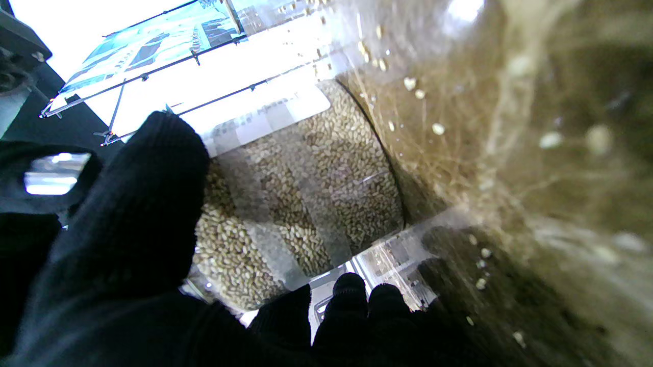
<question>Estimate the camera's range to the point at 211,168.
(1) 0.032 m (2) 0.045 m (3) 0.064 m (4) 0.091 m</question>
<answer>4</answer>
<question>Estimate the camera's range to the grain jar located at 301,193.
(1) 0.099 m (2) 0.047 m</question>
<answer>1</answer>
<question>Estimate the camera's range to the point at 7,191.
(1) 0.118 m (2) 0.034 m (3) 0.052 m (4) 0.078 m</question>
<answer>4</answer>
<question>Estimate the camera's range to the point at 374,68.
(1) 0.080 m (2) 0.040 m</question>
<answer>1</answer>
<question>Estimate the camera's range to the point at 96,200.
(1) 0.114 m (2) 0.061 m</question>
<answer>2</answer>
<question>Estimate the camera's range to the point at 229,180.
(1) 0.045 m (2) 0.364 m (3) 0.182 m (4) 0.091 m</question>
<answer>4</answer>
